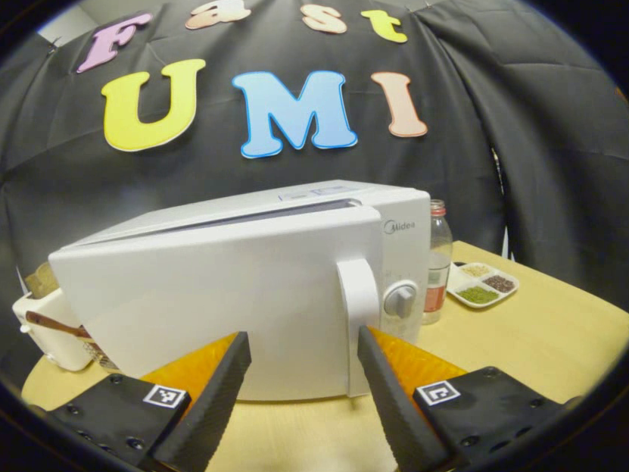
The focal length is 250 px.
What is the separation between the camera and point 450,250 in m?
0.328

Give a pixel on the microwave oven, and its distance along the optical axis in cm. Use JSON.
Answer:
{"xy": [403, 252], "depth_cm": 22.1}

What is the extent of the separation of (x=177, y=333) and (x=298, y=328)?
0.104m

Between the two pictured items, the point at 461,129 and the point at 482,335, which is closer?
the point at 482,335

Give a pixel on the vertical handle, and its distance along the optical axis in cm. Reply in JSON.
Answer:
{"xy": [357, 320], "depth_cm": 14.5}

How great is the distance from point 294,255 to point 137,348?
199 millimetres

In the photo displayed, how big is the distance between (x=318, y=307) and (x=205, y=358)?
8.8 cm

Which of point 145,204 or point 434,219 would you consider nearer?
point 434,219

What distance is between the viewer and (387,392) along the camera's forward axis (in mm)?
79

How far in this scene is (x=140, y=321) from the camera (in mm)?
158

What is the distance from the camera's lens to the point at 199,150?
22.87 inches

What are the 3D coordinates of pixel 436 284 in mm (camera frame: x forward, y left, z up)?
(336, -190, -86)

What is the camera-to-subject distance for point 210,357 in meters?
0.104

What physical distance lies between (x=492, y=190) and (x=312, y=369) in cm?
105.0

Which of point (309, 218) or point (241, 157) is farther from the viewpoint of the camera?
point (241, 157)

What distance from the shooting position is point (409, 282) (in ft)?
0.769

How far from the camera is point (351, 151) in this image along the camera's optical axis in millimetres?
723

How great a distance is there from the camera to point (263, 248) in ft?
0.490

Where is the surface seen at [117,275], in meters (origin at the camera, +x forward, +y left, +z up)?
(0.145, 0.157, -0.038)
